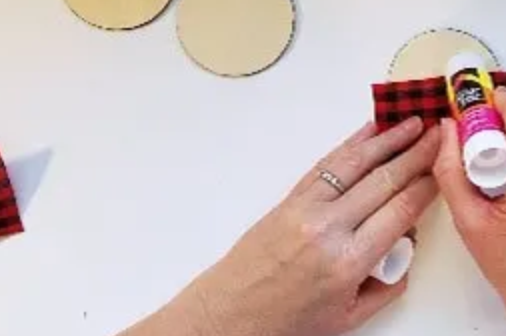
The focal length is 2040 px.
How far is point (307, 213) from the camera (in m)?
1.330
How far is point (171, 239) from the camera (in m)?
1.399
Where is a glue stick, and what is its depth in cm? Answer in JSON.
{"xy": [479, 125], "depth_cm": 129.3}
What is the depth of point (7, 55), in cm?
141.4
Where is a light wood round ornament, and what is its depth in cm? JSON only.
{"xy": [235, 19], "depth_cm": 140.5}
